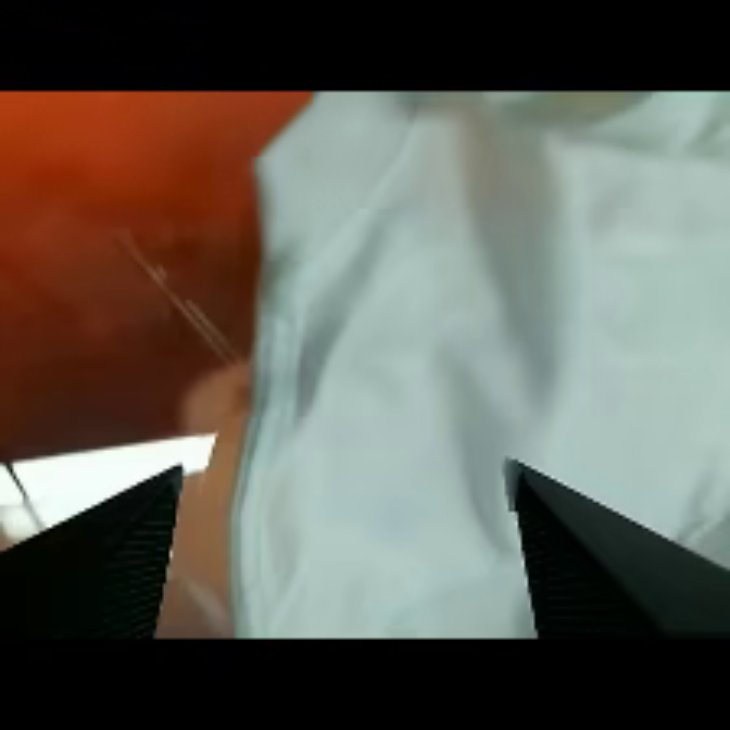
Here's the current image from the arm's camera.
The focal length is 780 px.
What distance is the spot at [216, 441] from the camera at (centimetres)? 23.4
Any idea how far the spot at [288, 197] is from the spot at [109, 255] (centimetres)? 5.0
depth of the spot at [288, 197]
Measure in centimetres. 21.2
